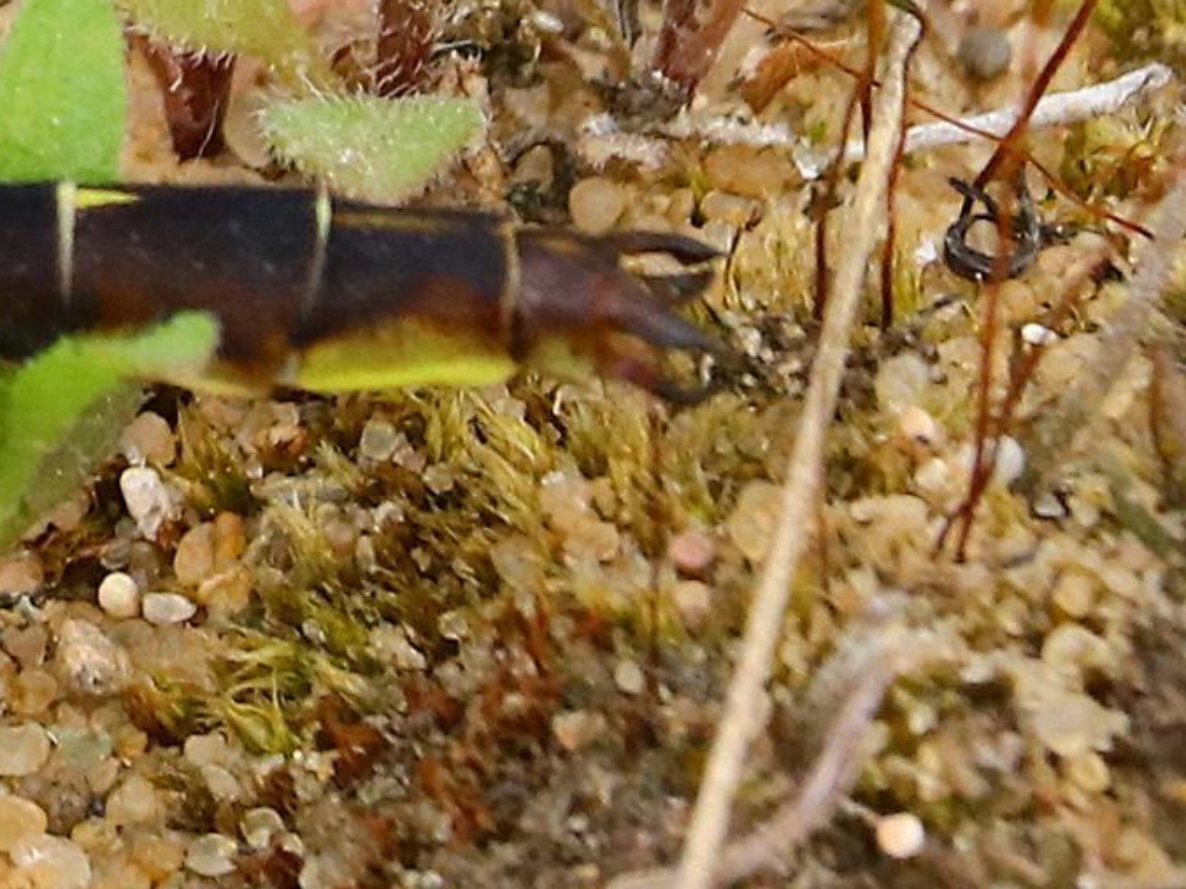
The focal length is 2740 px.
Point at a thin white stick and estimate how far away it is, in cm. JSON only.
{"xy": [957, 134], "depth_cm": 6.0}
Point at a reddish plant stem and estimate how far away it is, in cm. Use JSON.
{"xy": [1009, 174], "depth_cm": 5.3}
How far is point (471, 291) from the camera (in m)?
0.052
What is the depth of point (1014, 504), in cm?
5.4
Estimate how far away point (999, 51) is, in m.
0.065
